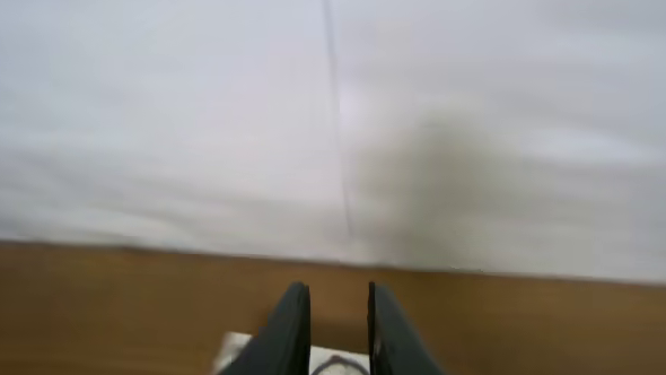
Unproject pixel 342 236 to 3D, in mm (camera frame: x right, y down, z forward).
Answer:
(12, 62, 465)

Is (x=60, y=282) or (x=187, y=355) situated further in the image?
(x=60, y=282)

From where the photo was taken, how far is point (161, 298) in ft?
1.614

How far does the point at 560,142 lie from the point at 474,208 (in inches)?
4.31

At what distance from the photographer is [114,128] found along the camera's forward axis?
1.216 feet

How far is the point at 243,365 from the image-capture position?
6.4 cm

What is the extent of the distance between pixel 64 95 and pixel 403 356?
40.1cm

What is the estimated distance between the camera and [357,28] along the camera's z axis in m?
0.255

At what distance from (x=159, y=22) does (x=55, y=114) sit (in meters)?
0.181

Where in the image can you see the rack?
(235, 352)

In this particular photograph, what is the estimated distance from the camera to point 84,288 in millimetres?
514

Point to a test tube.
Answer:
(338, 374)

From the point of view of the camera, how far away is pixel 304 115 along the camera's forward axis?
322mm

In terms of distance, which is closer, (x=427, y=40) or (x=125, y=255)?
(x=427, y=40)

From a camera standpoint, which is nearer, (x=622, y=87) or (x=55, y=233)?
(x=622, y=87)

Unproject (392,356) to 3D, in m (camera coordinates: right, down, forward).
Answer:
(0.011, 0.030, 0.065)

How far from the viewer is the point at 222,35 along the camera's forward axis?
274 millimetres

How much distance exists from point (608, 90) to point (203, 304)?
48.3 cm

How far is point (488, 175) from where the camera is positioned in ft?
1.134
